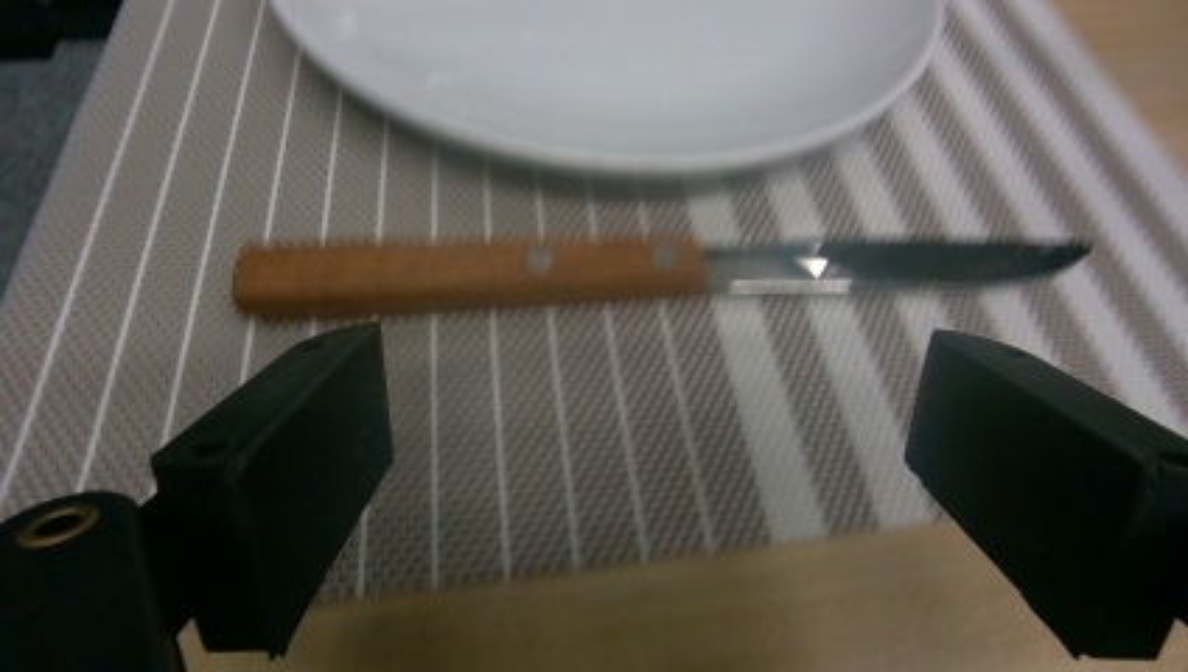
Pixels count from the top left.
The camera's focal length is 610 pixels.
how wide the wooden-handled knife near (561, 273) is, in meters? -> 0.013 meters
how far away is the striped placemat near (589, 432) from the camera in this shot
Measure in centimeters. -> 12.6 centimeters
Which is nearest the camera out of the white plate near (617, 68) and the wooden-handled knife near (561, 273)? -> The wooden-handled knife
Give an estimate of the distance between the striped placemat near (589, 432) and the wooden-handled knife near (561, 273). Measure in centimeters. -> 3.5 centimeters
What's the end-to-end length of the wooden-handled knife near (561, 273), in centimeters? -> 20.4 centimeters
